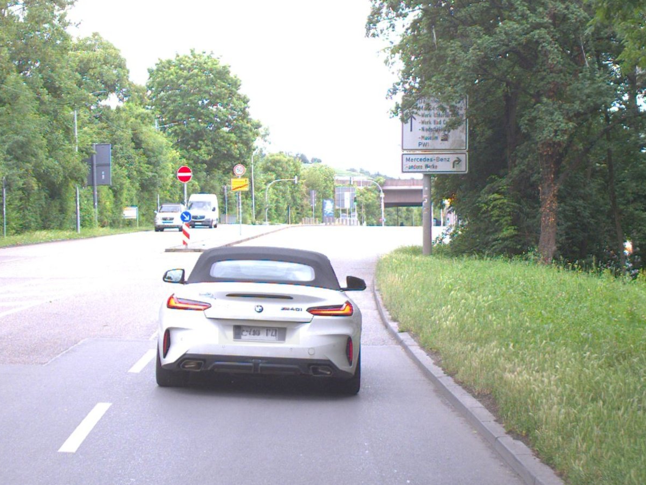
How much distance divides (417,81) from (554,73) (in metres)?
3.42

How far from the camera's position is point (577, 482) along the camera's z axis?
440 inches

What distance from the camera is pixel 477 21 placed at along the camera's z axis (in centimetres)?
4627

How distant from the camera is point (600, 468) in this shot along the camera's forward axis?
10.5 metres

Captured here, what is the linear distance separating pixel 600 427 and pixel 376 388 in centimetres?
460

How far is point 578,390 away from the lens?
45.4 feet

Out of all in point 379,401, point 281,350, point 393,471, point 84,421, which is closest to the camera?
point 393,471

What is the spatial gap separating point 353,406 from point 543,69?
39.4 metres

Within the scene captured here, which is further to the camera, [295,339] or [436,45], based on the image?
[436,45]

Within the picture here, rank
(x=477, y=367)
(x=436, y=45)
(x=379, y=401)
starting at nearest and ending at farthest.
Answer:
(x=379, y=401)
(x=477, y=367)
(x=436, y=45)

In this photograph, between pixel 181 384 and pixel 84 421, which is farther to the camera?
pixel 181 384

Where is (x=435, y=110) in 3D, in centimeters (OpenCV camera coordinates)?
(319, -371, 5287)

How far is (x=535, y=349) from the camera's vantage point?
2002cm

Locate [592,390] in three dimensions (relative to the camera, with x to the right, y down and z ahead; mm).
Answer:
(1973, 1077, 13692)

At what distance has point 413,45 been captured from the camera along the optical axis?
5213cm

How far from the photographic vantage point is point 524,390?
49.3ft

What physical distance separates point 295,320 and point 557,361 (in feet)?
10.0

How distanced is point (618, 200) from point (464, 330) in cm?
3788

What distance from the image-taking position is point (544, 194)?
55988mm

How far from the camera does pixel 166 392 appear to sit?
1646 centimetres

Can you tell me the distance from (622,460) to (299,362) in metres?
5.44

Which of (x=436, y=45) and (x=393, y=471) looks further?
(x=436, y=45)

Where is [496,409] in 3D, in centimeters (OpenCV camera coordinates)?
(143, 136, 1531)
